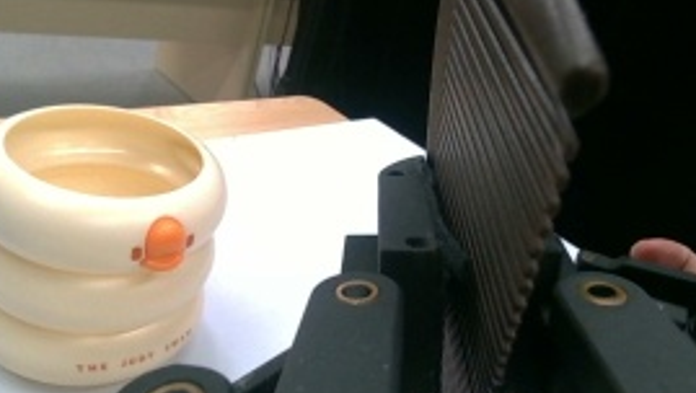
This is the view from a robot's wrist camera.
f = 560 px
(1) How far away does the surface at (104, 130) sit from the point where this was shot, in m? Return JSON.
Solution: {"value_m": 0.275}
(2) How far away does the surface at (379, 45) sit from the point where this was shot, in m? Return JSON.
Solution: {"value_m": 1.470}
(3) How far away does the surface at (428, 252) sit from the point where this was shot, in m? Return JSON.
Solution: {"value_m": 0.087}
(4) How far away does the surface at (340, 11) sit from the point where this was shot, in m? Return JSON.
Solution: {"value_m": 1.482}
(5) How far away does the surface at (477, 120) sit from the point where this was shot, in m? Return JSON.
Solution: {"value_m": 0.082}
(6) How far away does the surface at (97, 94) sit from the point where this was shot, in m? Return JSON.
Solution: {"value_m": 1.966}
